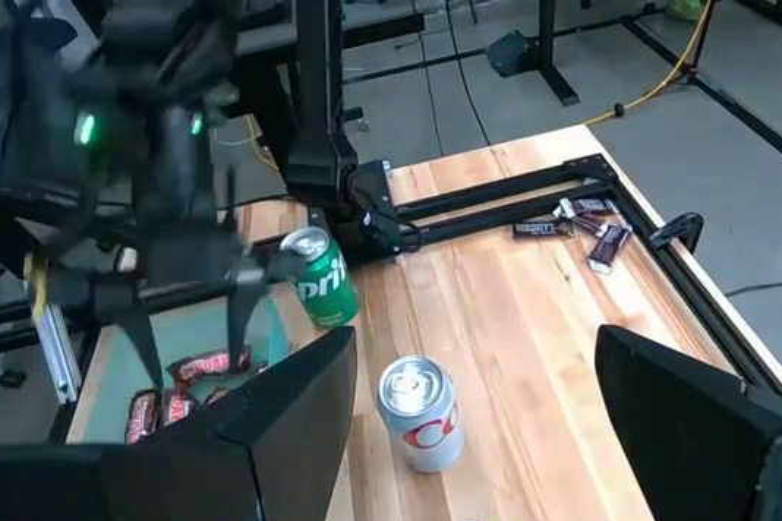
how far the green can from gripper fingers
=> 0.425 m.
